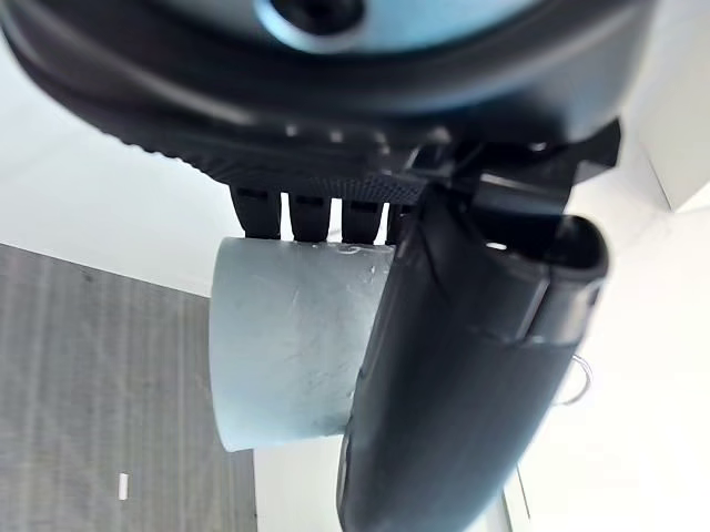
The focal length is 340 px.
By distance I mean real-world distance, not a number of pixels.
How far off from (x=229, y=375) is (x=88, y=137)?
481 millimetres

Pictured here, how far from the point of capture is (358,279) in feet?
0.351

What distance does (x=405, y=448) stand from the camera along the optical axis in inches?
2.55

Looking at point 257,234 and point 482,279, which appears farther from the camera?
point 257,234

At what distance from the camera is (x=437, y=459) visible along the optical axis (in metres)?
0.063

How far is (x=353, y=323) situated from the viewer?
10.1cm

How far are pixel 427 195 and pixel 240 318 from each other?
6.8cm

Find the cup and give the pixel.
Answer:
(288, 344)

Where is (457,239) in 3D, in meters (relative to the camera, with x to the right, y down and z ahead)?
(0.013, -0.006, 0.051)

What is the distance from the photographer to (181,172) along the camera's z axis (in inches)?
19.16

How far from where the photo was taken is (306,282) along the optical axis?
4.10 inches

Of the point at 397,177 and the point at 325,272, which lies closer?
the point at 397,177

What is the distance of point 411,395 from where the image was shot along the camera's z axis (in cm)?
6.1

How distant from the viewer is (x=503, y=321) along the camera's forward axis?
5.0cm

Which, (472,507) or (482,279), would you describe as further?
(472,507)

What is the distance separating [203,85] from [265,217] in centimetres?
7.6

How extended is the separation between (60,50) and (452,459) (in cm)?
8.4

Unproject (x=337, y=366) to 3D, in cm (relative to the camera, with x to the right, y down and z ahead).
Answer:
(-0.9, 2.5, 9.6)
